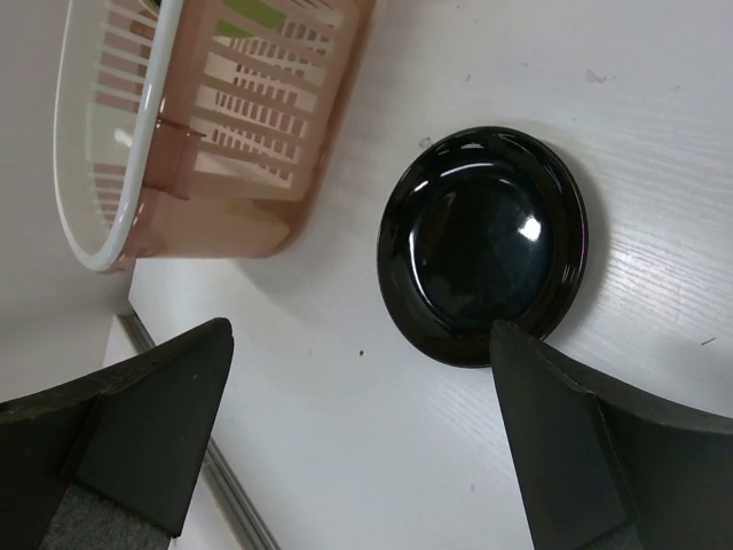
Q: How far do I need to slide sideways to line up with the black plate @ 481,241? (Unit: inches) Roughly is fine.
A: right: 3 inches
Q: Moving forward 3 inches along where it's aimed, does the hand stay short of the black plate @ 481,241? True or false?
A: true
